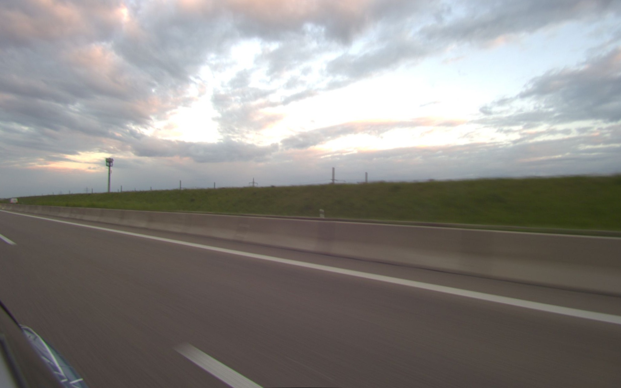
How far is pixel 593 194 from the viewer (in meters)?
22.6

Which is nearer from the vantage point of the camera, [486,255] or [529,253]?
[529,253]

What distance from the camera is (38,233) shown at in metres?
14.5

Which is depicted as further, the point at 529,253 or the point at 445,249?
the point at 445,249

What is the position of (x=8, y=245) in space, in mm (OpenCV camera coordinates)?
(-9483, 1641, 10303)

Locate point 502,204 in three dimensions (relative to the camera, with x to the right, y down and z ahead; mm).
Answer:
(15382, 907, 25182)

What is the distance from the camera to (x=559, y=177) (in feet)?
84.0

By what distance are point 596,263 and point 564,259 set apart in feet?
1.23

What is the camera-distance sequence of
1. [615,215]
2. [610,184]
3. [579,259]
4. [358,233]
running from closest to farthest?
1. [579,259]
2. [358,233]
3. [615,215]
4. [610,184]

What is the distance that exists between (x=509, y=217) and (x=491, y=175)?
7168 millimetres

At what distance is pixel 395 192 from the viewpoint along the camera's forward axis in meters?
33.3

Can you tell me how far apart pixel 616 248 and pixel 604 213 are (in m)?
22.1

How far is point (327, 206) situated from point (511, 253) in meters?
30.8

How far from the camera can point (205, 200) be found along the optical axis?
182 feet

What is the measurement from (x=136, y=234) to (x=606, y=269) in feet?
46.4

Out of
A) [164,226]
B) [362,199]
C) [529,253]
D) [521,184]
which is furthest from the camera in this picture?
[362,199]

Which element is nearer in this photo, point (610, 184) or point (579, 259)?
point (579, 259)

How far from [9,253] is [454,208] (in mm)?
27530

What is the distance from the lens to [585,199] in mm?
22538

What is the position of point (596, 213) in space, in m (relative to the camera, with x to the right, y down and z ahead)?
(18.99, 1.30, 21.05)

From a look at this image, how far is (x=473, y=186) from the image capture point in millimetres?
29031

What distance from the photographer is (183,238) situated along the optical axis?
38.6ft

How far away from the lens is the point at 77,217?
23013mm
